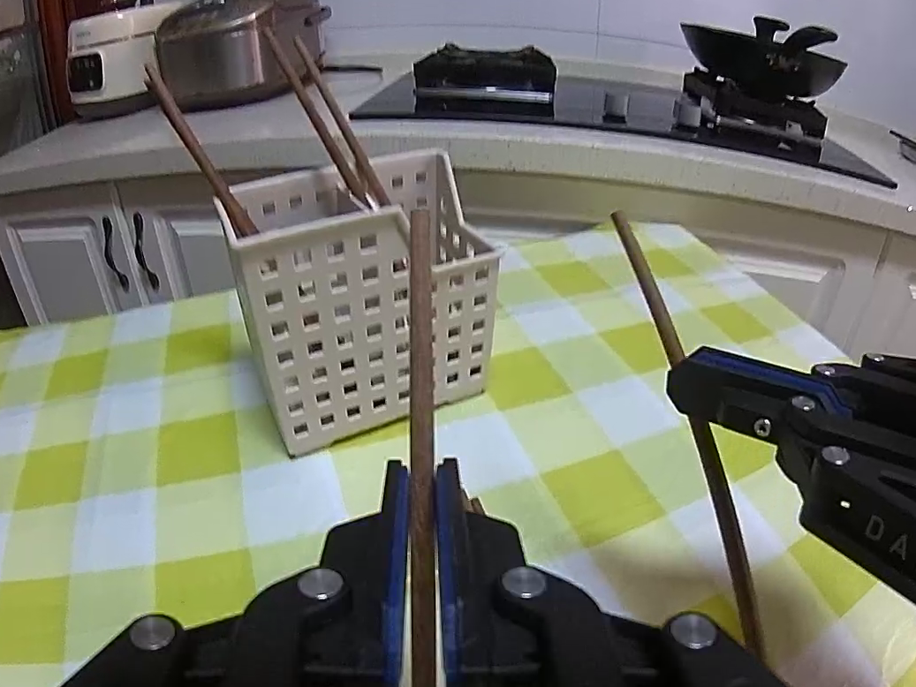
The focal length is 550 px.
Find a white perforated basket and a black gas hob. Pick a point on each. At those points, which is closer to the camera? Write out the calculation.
White perforated basket: pixel (324, 279), depth ~ 26.5 cm
Black gas hob: pixel (584, 103), depth ~ 73.0 cm
Comparison: 26.5 < 73.0
Closer to the camera: white perforated basket
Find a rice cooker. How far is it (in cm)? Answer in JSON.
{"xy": [113, 44], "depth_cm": 80.4}
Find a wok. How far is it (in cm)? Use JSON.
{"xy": [766, 68], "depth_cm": 61.4}
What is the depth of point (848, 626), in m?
0.200
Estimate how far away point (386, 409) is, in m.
0.335
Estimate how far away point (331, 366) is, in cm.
29.7
